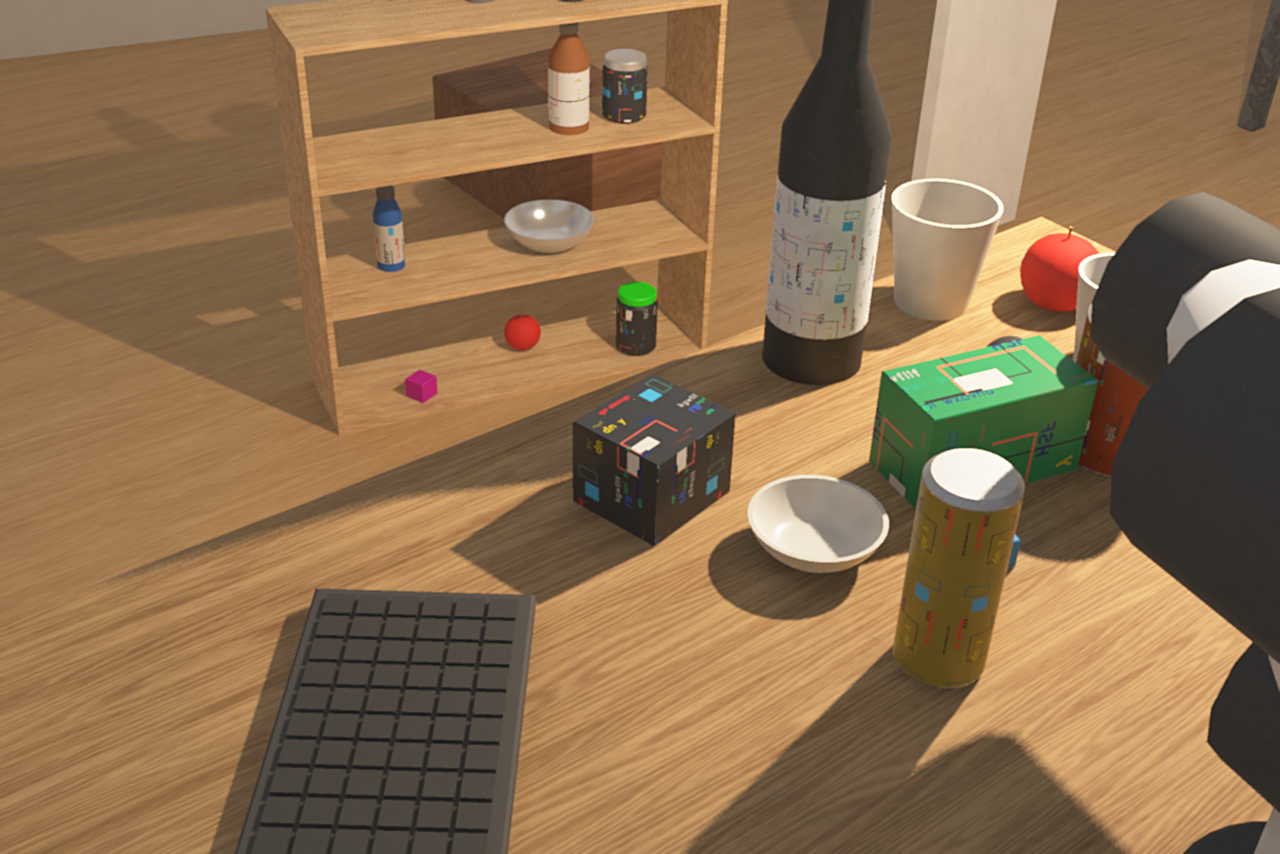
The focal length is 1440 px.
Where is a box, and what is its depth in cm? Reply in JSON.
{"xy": [652, 458], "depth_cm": 87.6}
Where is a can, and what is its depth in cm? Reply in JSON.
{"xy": [956, 566], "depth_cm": 75.6}
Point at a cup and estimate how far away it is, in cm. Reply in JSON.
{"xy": [939, 250], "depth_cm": 110.5}
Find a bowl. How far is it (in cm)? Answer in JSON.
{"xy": [817, 522], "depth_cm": 92.5}
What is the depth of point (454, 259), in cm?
237.8
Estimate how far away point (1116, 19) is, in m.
4.140
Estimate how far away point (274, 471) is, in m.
2.255
